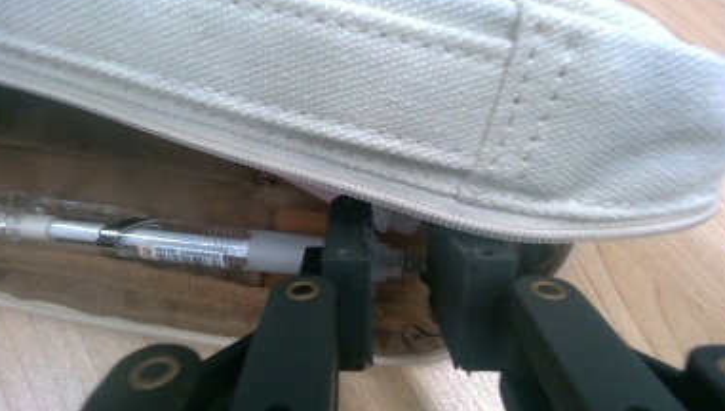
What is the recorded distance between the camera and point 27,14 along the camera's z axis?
0.069m

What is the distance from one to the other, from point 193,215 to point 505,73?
8.9cm

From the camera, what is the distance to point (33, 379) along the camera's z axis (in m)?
0.117

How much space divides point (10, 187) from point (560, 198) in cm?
14.2

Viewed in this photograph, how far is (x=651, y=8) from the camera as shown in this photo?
7.29 inches

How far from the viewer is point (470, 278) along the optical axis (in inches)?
2.76

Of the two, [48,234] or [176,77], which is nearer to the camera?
[176,77]

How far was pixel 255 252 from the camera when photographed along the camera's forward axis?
0.103 metres

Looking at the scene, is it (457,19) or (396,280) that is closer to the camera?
(457,19)

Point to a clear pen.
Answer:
(179, 248)

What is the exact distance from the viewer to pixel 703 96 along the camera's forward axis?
0.069 meters

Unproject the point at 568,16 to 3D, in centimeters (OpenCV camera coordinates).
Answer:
(3.4, -3.2, 6.8)

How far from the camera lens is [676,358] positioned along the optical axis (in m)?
0.124

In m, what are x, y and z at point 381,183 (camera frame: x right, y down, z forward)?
(0.003, -0.004, 0.069)

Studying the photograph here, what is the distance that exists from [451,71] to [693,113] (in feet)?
0.142

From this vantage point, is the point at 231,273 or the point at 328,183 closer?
the point at 328,183

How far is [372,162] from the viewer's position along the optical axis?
68 millimetres

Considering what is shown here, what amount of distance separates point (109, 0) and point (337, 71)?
0.142 ft

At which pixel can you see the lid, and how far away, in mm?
(341, 77), 72 mm
